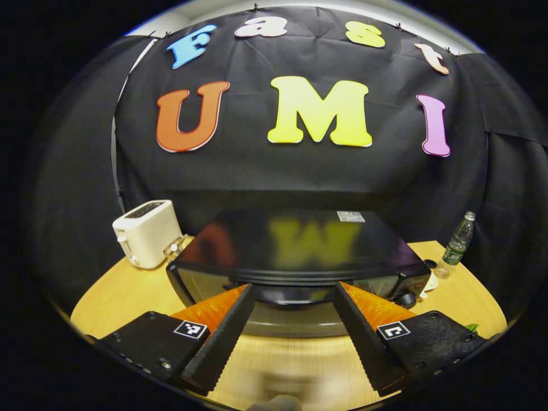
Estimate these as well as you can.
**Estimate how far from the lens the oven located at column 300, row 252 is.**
Depth: 0.197 m.

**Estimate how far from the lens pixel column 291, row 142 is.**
Depth: 0.504 m.

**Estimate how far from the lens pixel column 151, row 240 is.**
Depth: 0.388 m.

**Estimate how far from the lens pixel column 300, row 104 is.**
Depth: 0.469 m.

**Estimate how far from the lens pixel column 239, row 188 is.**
Depth: 0.554 m.

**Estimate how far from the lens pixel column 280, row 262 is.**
Depth: 0.179 m.

